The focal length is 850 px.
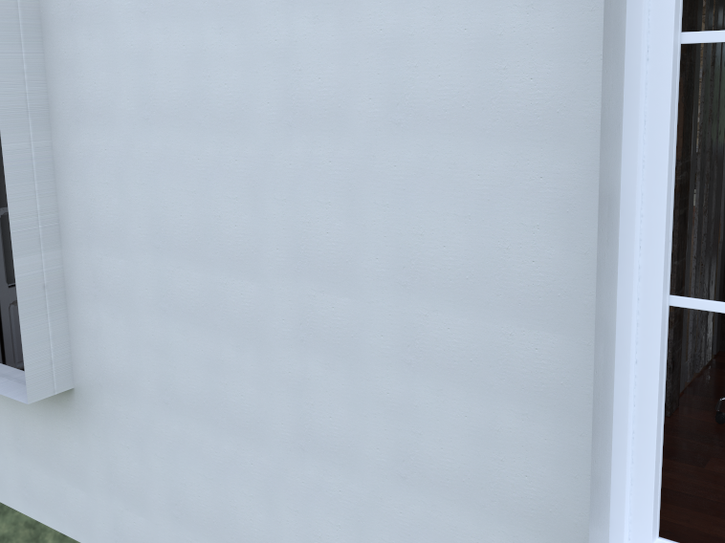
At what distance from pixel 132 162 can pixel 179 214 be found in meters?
0.28

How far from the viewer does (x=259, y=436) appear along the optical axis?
2817 millimetres

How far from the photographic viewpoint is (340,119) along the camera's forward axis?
7.74 ft

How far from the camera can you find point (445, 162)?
2190 mm

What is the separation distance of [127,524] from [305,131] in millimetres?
1844

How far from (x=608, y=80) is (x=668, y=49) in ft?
0.47

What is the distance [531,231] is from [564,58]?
1.39 ft

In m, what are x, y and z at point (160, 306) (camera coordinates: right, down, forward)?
(-0.71, 0.12, 2.99)

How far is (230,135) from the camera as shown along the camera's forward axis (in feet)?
8.60

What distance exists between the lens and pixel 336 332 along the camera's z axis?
2.53 meters

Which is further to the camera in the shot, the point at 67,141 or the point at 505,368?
the point at 67,141

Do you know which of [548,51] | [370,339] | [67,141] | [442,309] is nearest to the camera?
[548,51]

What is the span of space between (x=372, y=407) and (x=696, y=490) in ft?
6.95

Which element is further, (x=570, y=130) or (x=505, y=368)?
(x=505, y=368)

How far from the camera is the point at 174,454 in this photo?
3105 mm

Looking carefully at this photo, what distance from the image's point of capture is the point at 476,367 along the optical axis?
2.26m

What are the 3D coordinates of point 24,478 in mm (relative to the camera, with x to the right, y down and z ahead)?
(-1500, 917, 3779)

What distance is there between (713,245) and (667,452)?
1.59 m

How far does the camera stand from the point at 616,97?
1.72 meters

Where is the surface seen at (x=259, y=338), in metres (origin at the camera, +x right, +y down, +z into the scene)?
(-0.33, 0.22, 2.73)

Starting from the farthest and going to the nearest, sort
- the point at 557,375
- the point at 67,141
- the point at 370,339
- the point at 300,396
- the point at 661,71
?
the point at 67,141 > the point at 300,396 > the point at 370,339 > the point at 557,375 > the point at 661,71

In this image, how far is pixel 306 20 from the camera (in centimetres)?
236

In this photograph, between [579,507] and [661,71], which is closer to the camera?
[661,71]
